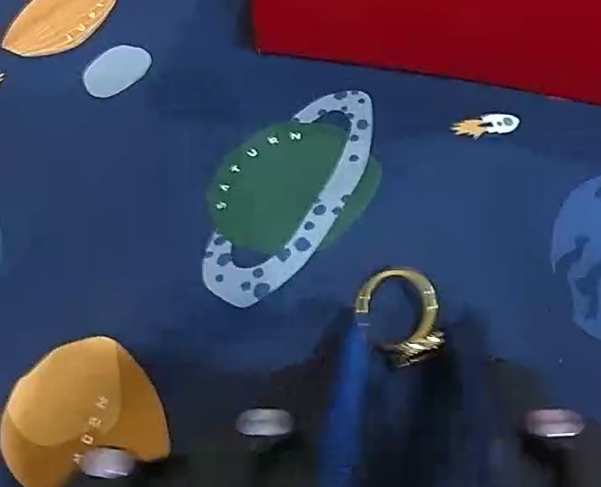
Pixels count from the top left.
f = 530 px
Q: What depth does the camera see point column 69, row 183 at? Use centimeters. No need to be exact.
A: I'd estimate 15cm.
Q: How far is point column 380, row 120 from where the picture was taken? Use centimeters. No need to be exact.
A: Close to 15cm.
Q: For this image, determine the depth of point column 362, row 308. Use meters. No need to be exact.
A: 0.13m.
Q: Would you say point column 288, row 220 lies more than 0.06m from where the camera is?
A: yes
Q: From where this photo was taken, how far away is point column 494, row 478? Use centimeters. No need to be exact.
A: Approximately 7cm.
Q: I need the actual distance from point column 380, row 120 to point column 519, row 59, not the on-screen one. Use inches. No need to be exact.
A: It's about 2in.
